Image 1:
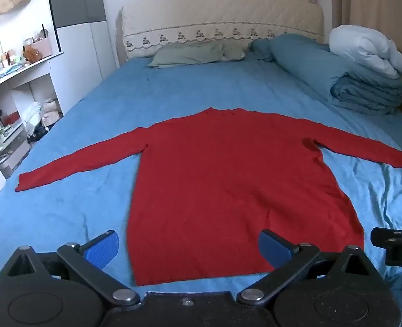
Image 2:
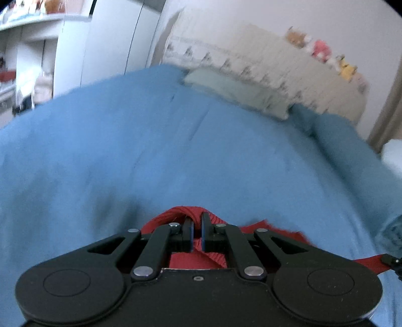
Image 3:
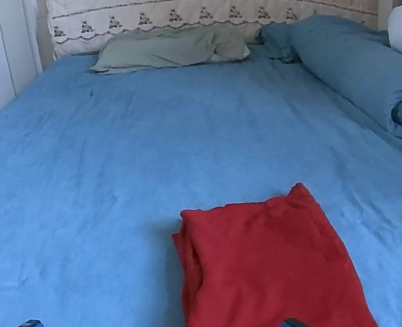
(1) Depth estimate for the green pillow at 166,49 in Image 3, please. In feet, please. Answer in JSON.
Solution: {"estimate_ft": 5.0}
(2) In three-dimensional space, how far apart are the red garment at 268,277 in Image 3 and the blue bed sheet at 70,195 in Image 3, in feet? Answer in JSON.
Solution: {"estimate_ft": 1.3}
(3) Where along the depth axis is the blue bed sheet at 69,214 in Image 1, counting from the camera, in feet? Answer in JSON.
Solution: {"estimate_ft": 1.3}
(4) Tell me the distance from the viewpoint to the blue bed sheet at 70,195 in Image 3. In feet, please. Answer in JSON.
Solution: {"estimate_ft": 2.1}
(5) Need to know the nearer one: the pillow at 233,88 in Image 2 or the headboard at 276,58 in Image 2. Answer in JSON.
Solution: {"estimate": "pillow"}
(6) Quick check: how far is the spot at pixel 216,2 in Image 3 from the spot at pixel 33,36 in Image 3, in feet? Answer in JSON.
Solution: {"estimate_ft": 3.5}
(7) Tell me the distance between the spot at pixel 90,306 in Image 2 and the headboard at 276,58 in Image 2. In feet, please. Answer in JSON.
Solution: {"estimate_ft": 5.3}
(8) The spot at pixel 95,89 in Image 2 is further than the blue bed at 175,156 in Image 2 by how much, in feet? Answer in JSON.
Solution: {"estimate_ft": 0.4}
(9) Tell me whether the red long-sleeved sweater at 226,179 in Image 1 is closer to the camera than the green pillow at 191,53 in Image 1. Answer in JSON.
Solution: {"estimate": true}
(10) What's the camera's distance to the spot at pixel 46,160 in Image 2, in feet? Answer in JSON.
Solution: {"estimate_ft": 0.9}
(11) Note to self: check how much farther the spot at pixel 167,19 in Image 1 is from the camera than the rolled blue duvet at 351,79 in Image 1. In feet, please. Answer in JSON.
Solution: {"estimate_ft": 2.9}
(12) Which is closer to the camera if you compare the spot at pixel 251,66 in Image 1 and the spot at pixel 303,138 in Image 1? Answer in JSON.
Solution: {"estimate": "spot at pixel 303,138 in Image 1"}
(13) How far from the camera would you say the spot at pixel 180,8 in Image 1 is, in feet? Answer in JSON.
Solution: {"estimate_ft": 5.1}
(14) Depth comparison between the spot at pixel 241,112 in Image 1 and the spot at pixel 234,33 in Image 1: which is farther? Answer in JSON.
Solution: {"estimate": "spot at pixel 234,33 in Image 1"}
